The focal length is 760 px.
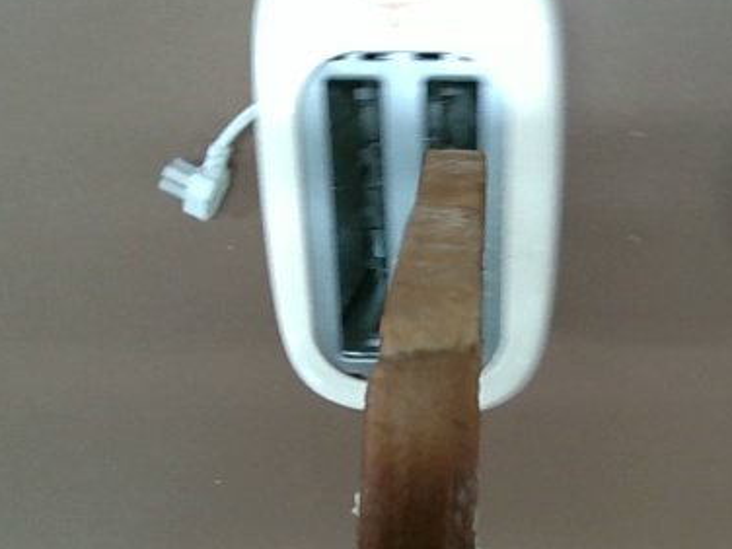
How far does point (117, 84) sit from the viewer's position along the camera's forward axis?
50.2 cm

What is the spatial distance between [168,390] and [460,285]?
0.48m

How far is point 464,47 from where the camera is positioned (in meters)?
0.30

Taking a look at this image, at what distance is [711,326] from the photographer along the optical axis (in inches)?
19.22

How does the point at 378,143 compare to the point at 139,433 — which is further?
the point at 139,433

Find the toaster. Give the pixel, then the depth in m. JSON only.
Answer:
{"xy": [405, 131], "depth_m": 0.321}

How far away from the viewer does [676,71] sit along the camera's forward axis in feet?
1.43

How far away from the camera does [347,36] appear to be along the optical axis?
306 mm

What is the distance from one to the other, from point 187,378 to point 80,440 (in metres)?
0.11

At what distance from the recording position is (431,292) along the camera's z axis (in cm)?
13.7

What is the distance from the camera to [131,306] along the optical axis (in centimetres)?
55.9

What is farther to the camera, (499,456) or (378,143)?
(499,456)

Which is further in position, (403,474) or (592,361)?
(592,361)

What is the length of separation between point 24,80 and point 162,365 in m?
0.21

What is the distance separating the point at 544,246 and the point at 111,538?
1.573 ft

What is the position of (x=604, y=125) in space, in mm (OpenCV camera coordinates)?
(149, -93, 456)

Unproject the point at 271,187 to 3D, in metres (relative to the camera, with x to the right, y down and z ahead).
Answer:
(-0.040, -0.037, 0.335)

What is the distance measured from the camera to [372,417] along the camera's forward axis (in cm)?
11.8
